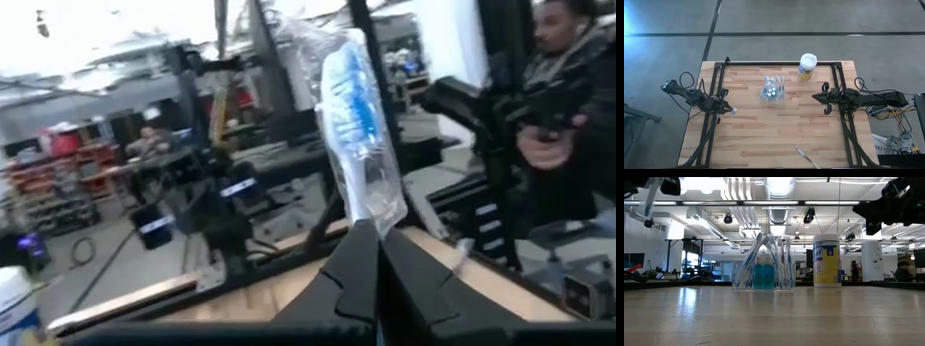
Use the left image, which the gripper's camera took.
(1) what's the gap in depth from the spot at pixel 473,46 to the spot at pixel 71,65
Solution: 1.00 m.
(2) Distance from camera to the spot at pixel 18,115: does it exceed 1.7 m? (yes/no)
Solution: Yes.
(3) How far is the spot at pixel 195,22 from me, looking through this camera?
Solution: 4.03 m.
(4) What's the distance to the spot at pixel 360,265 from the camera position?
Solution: 0.08 m.
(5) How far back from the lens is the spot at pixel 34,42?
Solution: 3.75 m.
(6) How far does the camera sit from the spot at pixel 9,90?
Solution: 3.77 m.
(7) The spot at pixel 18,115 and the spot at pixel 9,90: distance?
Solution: 0.22 m.
